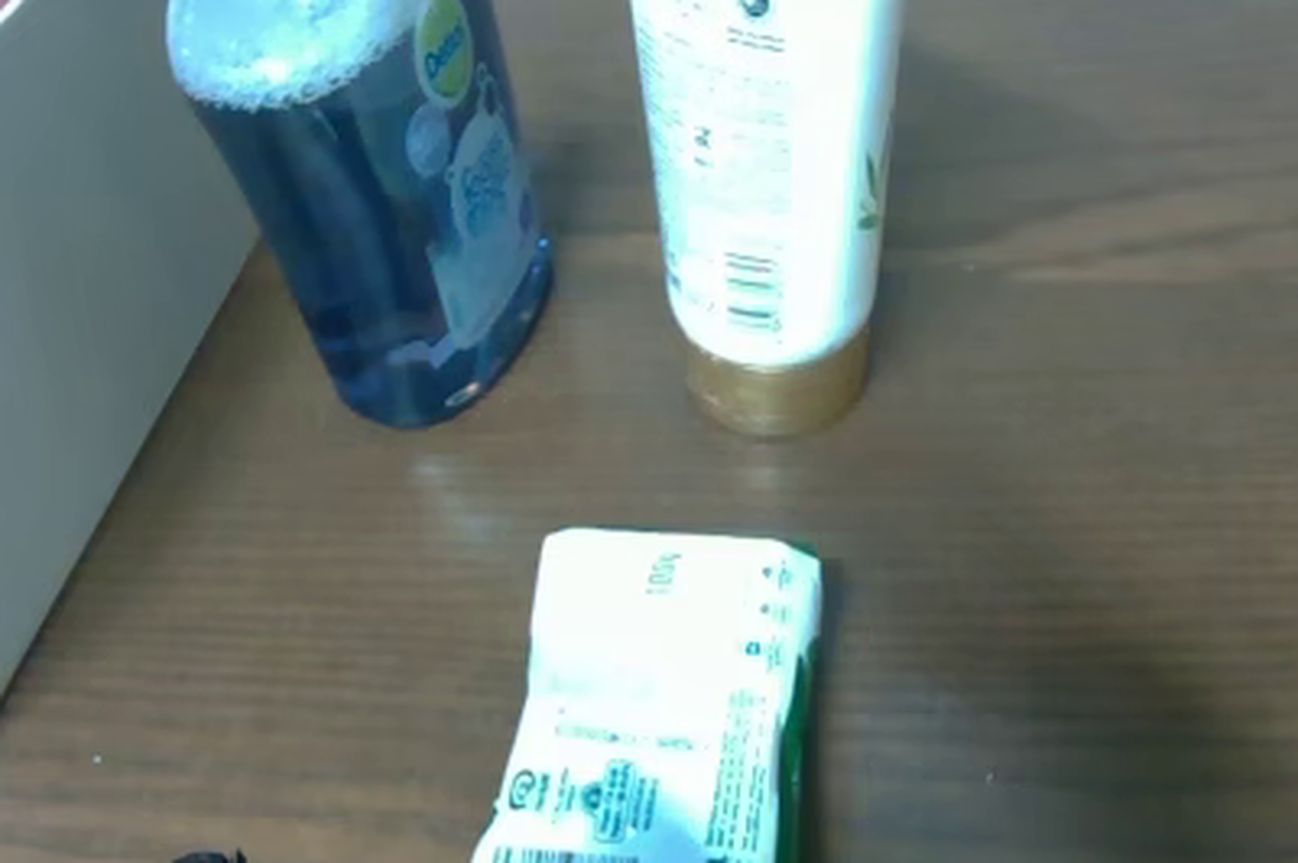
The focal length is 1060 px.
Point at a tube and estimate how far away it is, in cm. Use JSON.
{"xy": [760, 56], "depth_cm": 18.2}
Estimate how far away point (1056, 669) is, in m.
0.224
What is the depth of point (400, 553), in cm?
24.7
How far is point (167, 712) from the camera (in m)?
0.225
